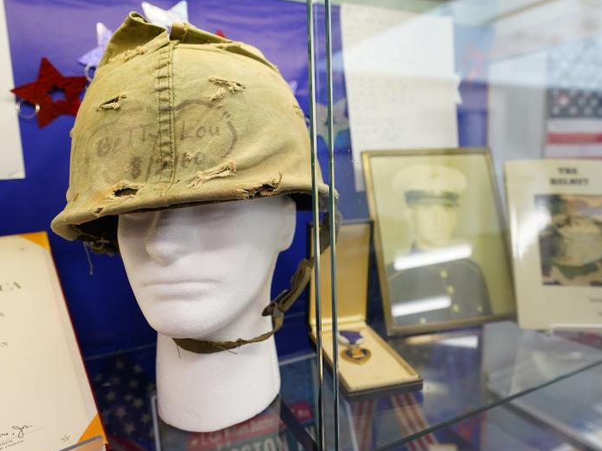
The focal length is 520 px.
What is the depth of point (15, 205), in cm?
63.5
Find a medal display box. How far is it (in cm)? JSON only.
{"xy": [354, 328], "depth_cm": 64.6}
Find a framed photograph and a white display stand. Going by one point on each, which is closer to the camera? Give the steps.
Framed photograph: at (437, 237), depth ~ 73.1 cm
White display stand: at (209, 303), depth ~ 49.0 cm
Compare the depths: 49.0 < 73.1
Closer to the camera: white display stand
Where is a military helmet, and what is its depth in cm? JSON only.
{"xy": [184, 136], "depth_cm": 46.3}
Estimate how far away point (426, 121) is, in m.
0.767
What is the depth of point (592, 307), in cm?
71.9
